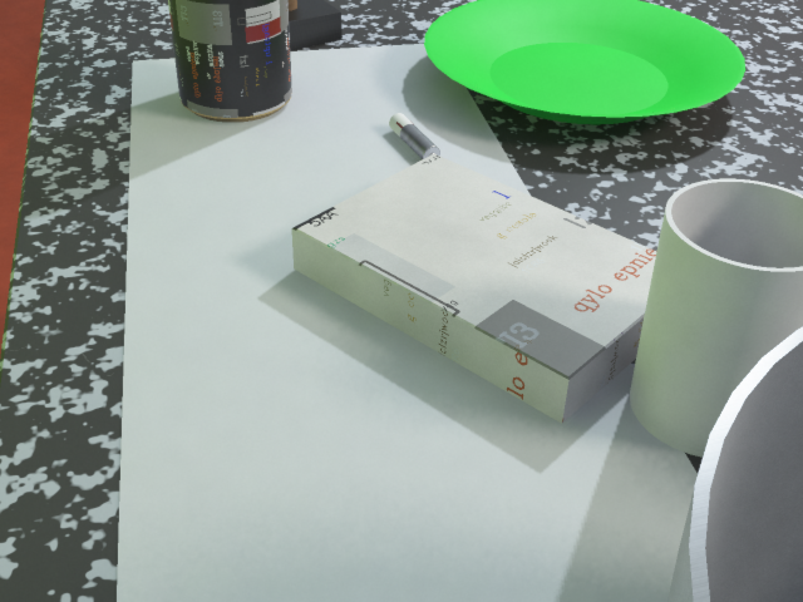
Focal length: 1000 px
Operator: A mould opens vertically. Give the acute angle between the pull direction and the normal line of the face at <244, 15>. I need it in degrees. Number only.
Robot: 90
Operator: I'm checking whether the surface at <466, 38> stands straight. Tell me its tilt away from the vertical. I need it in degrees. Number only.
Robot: 61
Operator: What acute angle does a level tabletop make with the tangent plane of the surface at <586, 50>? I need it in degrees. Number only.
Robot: 0
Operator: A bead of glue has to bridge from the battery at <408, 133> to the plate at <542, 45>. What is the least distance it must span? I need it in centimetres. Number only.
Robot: 3
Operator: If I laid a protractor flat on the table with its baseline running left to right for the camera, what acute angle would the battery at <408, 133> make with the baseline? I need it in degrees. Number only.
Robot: 65
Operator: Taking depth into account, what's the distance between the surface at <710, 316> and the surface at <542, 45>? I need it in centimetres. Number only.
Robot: 38
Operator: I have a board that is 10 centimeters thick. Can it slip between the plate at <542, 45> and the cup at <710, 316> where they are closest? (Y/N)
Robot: Y
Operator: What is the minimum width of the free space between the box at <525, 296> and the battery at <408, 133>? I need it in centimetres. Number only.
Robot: 3
